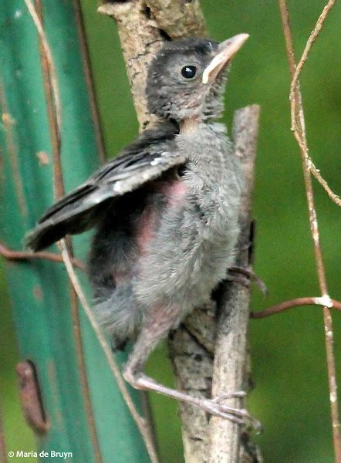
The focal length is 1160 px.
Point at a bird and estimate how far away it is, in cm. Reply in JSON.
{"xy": [162, 210], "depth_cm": 36.2}
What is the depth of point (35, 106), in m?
0.382
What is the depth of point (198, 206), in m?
0.356
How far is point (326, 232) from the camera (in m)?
0.486
